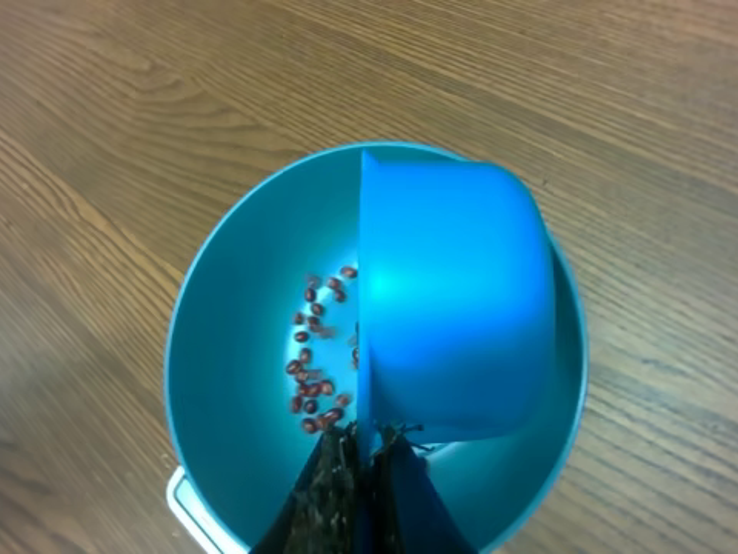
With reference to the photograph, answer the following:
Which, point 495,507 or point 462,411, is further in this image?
point 495,507

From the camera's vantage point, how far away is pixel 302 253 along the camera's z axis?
25.8 centimetres

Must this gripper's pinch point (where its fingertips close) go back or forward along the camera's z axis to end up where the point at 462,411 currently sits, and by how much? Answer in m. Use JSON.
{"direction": "forward", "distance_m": 0.022}

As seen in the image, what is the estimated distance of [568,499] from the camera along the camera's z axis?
0.794 feet

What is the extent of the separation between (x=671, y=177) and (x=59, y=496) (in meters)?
0.424

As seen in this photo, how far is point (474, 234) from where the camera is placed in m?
0.114

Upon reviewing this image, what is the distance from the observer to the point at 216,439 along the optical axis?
0.708 feet

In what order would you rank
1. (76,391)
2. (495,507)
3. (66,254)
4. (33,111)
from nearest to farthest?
1. (495,507)
2. (76,391)
3. (66,254)
4. (33,111)

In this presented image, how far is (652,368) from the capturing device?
0.806 feet

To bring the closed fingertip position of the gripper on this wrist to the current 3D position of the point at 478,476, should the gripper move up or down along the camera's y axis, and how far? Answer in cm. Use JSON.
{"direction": "down", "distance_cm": 5.1}

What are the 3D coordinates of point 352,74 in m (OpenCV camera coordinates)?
(-0.011, -0.143, 0.351)

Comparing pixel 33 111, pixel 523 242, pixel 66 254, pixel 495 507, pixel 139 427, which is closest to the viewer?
pixel 523 242

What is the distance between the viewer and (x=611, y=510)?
0.235 m

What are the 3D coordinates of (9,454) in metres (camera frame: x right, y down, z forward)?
(-0.252, 0.125, 0.352)

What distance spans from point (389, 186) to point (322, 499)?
78mm

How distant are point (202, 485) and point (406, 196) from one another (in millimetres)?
144

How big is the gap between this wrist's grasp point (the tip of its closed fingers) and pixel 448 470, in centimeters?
14.4

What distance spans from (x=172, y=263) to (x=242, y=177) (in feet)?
0.255

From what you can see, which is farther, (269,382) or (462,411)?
(269,382)

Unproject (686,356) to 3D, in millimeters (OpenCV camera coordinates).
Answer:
(157, 39, 242)

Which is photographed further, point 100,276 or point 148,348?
point 100,276

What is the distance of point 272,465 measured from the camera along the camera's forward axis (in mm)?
230

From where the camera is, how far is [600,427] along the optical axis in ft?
0.807

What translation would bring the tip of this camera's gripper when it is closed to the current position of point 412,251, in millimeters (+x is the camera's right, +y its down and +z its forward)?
(9, -40, 17)

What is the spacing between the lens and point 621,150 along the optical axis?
0.279 meters

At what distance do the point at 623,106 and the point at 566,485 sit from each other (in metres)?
0.212

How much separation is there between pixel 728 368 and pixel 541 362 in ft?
0.584
